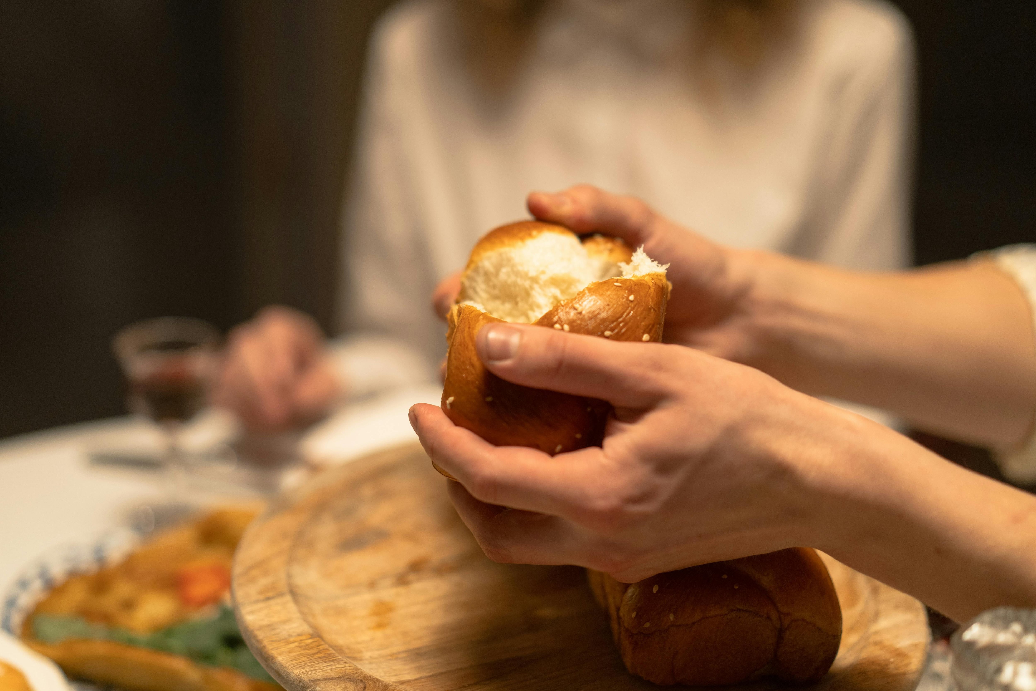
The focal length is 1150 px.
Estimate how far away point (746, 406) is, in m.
0.409
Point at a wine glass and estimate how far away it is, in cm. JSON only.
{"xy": [168, 385], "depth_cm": 71.5}
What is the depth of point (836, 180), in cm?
99.5
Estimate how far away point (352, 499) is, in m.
0.578
